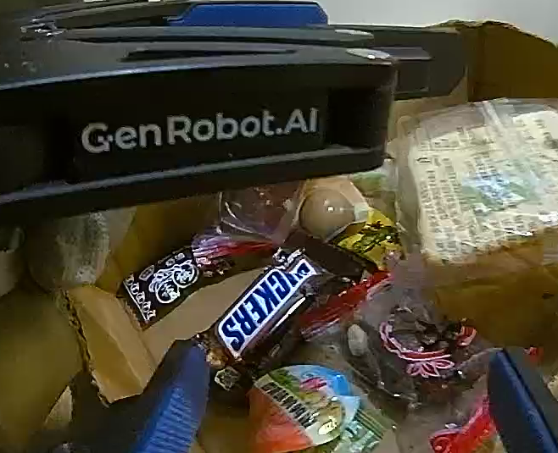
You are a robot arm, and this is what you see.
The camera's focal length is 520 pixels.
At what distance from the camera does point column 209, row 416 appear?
0.192 m.
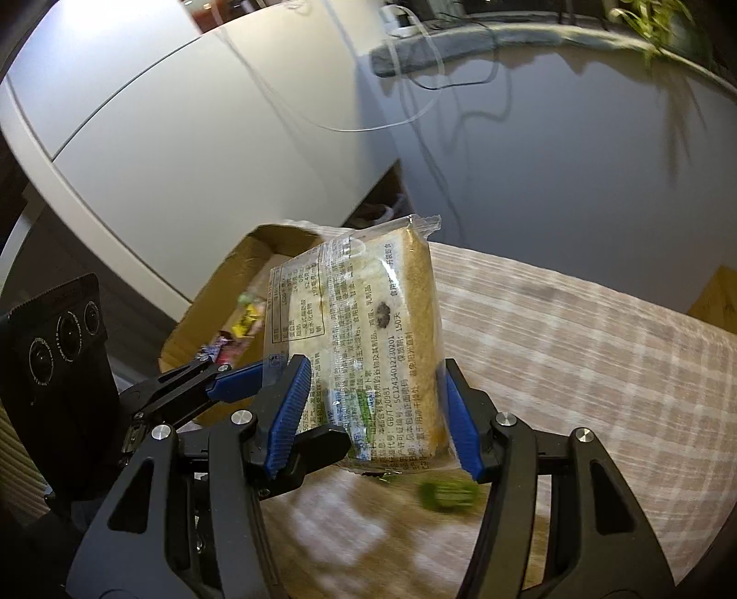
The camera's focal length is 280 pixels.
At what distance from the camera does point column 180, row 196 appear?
0.353 m.
